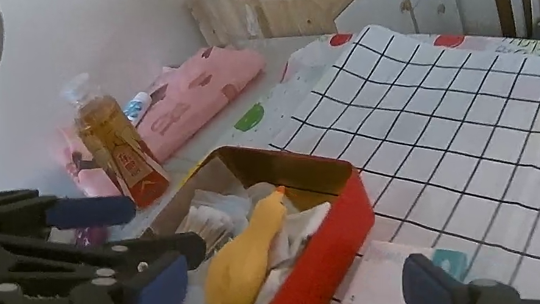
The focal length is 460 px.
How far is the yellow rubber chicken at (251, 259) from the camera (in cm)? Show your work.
Real size: about 3.9 cm
Endpoints: (221, 247), (268, 266)
Size in the image = sqrt((268 - 221)^2 + (266 - 247)^2) = 51 px
Depth = focal length * real size / size in the image = 460 * 3.9 / 51 = 35.2 cm
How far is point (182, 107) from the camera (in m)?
0.718
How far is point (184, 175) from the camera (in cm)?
60.2
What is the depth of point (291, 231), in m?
0.365
